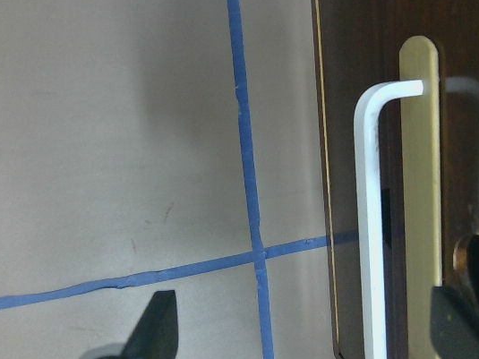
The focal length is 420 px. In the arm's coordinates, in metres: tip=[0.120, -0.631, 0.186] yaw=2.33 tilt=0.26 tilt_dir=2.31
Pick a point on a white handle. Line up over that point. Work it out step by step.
White handle: at (375, 98)
Where the gripper would land: (227, 192)
Offset right in the image: about 0.048 m
Offset up in the image: about 0.076 m
Image right, in the arm's axes = (cos(yaw), sin(yaw)) = (cos(2.33), sin(2.33)) = (-0.688, 0.725)
Image up, in the arm's axes = (-sin(yaw), cos(yaw)) = (-0.725, -0.688)
Move = offset right * image right + offset up * image up = 0.048 * (-0.688, 0.725) + 0.076 * (-0.725, -0.688) = (-0.088, -0.017) m
New position = tip + move = (0.120, -0.631) + (-0.088, -0.017) = (0.032, -0.648) m
Distance to move = sqrt((-0.088)^2 + (-0.017)^2) = 0.090 m
Lined up before the move (within 0.02 m)? 0.090 >= 0.02, so no
